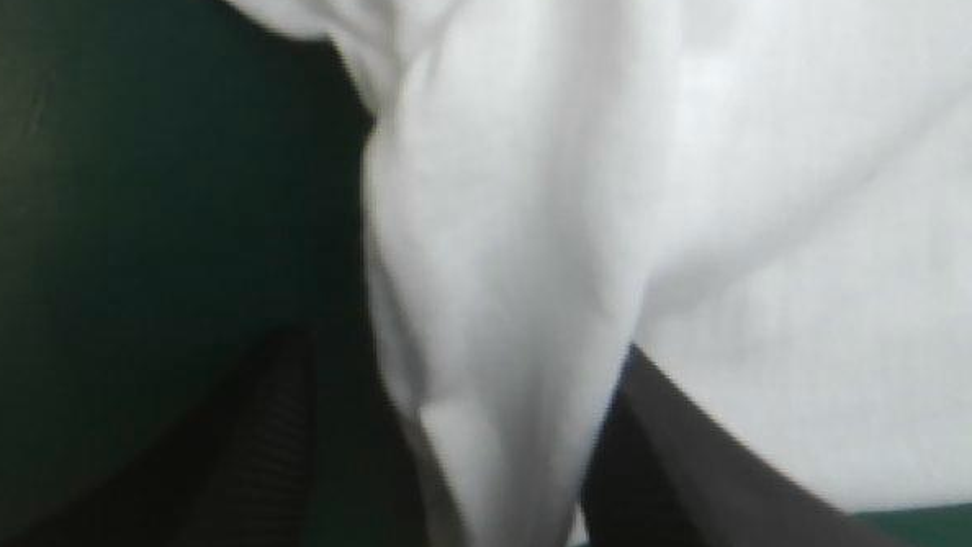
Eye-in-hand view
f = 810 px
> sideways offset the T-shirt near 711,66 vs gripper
The lateral move that lines the hand up with the T-shirt near 711,66 is 3 centimetres right.
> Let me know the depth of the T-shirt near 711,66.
In camera coordinates, the T-shirt near 711,66 has a depth of 11 centimetres.
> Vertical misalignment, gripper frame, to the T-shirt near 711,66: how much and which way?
In the wrist view, the vertical jog that puts the tool tip in line with the T-shirt near 711,66 is 5 centimetres up.
